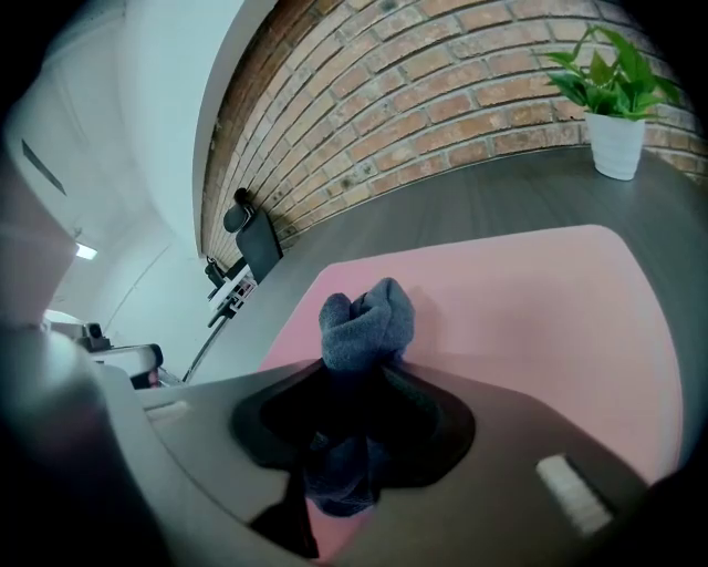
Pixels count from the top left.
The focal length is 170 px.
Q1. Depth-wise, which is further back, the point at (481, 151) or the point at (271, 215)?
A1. The point at (271, 215).

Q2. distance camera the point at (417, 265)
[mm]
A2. ~203 mm.

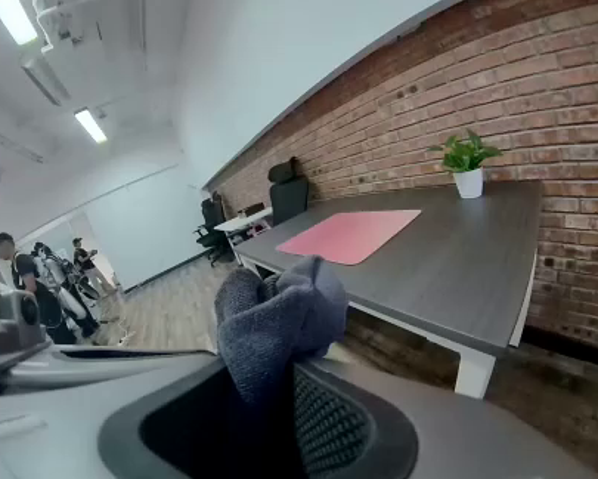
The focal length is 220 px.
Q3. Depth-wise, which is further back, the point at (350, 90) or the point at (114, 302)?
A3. The point at (114, 302).

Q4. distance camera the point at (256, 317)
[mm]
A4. ~93 mm.

